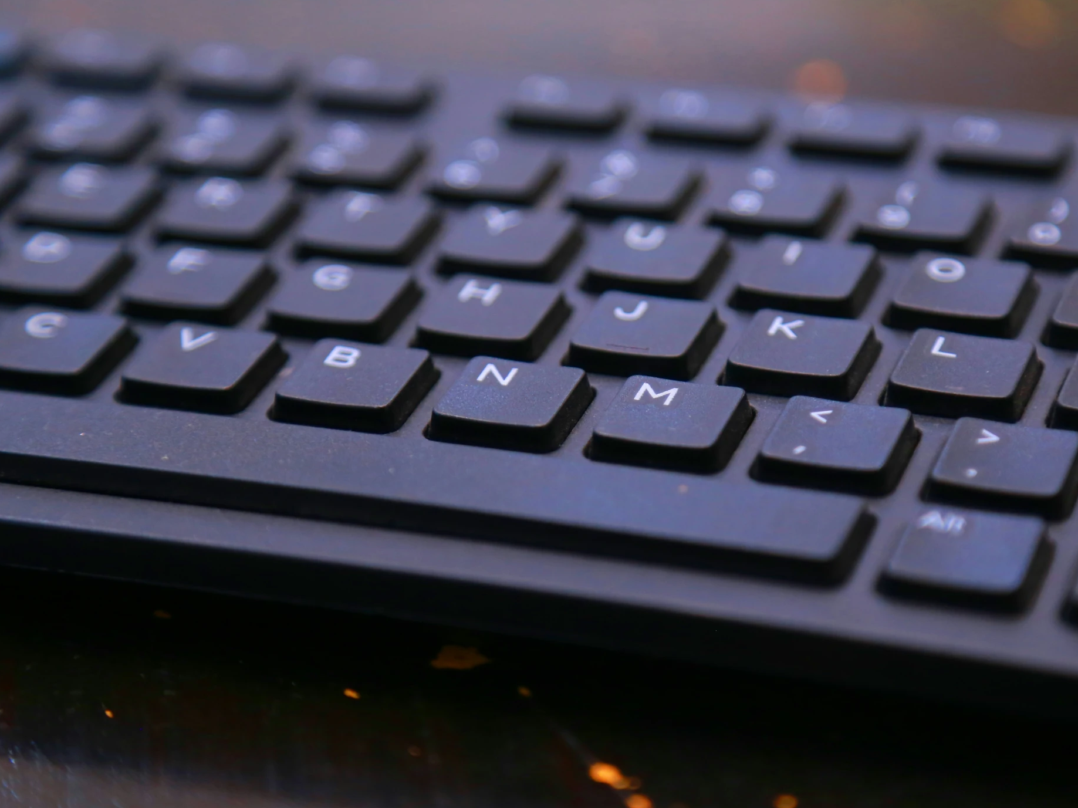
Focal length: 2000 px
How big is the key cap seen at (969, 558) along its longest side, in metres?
Approx. 0.015 m
